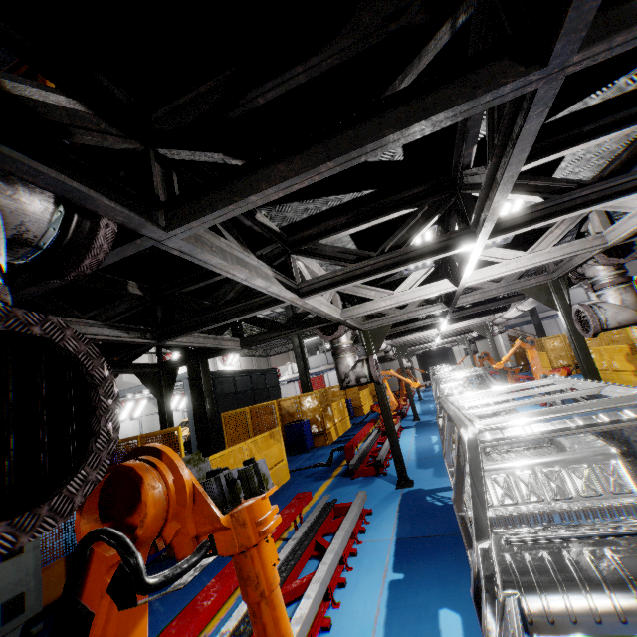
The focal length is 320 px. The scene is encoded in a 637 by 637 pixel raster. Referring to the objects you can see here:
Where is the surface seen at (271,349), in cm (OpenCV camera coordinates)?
(-676, 449, 4556)

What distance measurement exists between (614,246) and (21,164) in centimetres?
675

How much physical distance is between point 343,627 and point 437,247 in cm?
399

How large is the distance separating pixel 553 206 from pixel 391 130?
2.45m

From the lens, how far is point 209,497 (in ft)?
4.23

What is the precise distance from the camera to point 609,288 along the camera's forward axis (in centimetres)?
510

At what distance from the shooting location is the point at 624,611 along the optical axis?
1.38m

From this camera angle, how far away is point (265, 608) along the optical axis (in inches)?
49.5

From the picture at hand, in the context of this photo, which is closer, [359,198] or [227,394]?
[359,198]

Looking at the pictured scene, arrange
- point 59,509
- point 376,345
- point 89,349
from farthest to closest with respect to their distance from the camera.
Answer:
point 376,345 → point 89,349 → point 59,509

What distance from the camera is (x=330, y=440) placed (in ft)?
44.4

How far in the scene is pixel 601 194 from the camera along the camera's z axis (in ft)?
9.45

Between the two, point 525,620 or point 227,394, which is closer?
point 525,620

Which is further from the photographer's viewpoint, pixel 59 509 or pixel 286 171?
pixel 286 171

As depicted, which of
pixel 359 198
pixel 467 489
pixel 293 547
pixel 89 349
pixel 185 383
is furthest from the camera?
pixel 185 383

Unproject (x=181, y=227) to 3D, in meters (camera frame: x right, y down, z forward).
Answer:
(-0.76, -0.51, 1.77)

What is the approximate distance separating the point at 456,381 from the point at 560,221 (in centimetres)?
1290

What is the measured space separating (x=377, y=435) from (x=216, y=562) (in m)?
7.10

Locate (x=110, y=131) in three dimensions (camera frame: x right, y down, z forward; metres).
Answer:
(-1.08, -0.97, 1.66)

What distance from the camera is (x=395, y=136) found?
4.75ft

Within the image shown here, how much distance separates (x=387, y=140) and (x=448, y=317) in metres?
7.53

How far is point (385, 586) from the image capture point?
3.71m

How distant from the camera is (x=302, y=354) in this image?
1582 cm
